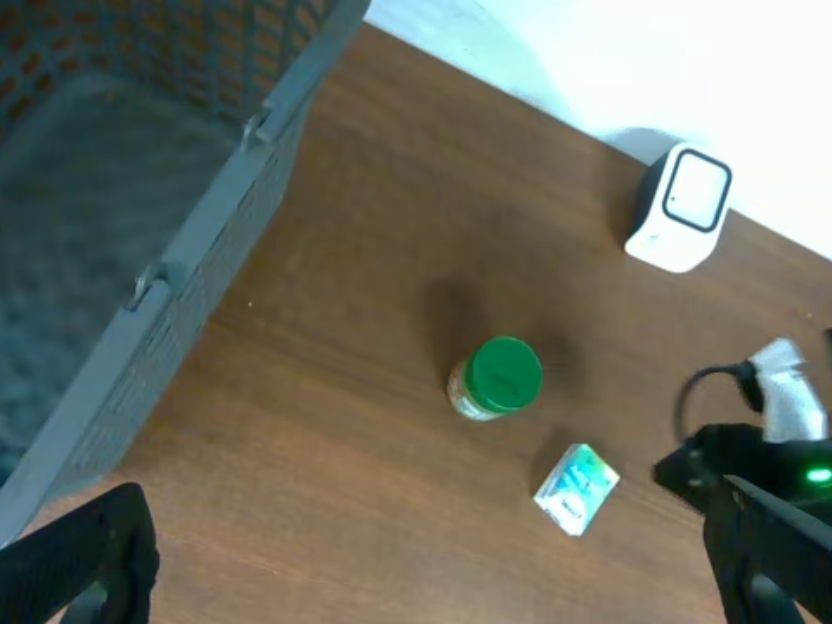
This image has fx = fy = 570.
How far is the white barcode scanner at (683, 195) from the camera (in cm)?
65.1
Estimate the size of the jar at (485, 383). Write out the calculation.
Physical size ≈ 9.4 cm
Opposite edges: (451, 401), (536, 358)
Size in pixels = √((536 − 451)² + (401 − 358)²) = 95 px
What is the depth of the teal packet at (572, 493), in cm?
55.5
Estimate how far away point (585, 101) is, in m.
0.686
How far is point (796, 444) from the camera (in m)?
0.384
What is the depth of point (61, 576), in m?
0.075
